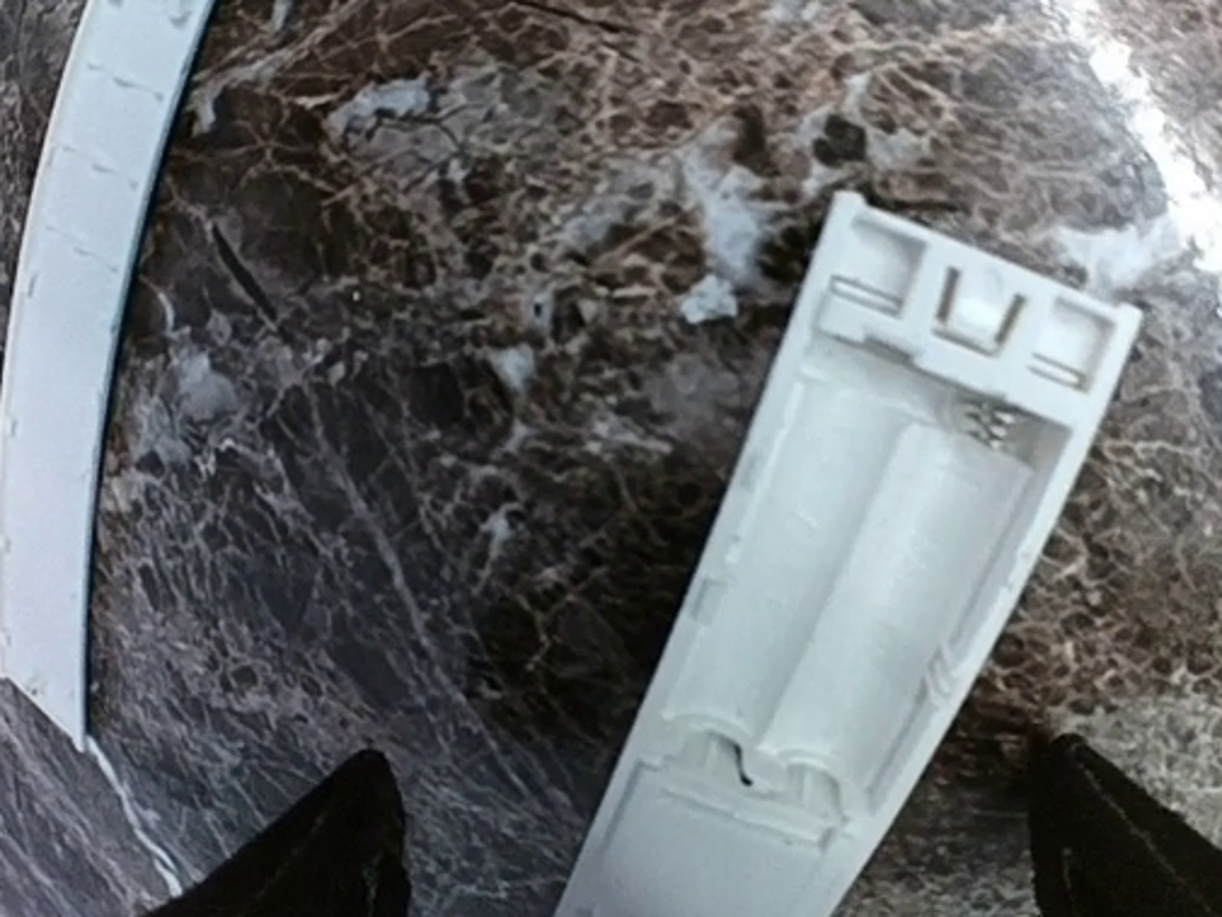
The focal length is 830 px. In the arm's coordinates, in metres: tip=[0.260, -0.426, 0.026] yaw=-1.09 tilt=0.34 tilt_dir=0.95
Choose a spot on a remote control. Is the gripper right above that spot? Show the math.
Remote control: at (891, 574)
Going straight down, the gripper lands at: (720, 799)
Offset right in the image ≈ 0.018 m
Offset up in the image ≈ 0.035 m
Image right, in the arm's axes = (cos(yaw), sin(yaw)) = (cos(-1.09), sin(-1.09)) = (0.462, -0.887)
Image up, in the arm's axes = (-sin(yaw), cos(yaw)) = (0.887, 0.462)
Move = offset right × image right + offset up × image up = 0.018 × (0.462, -0.887) + 0.035 × (0.887, 0.462) = (0.039, 0.000) m
Target = tip + move = (0.260, -0.426) + (0.039, 0.000) = (0.299, -0.426) m
Distance to move = √(0.039² + 0.000²) = 0.039 m
Lined up (within 0.02 m)? 0.039 ≥ 0.02, so no
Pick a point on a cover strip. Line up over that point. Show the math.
Cover strip: at (81, 332)
Going straight down, the gripper lands at: (720, 799)
Offset right in the image ≈ -0.103 m
Offset up in the image ≈ 0.058 m
Image right, in the arm's axes = (cos(yaw), sin(yaw)) = (cos(-1.09), sin(-1.09)) = (0.462, -0.887)
Image up, in the arm's axes = (-sin(yaw), cos(yaw)) = (0.887, 0.462)
Move = offset right × image right + offset up × image up = -0.103 × (0.462, -0.887) + 0.058 × (0.887, 0.462) = (0.004, 0.118) m
Target = tip + move = (0.260, -0.426) + (0.004, 0.118) = (0.264, -0.308) m
Distance to move = √(0.004² + 0.118²) = 0.118 m
Lined up already (within 0.02 m)? 0.118 ≥ 0.02, so no
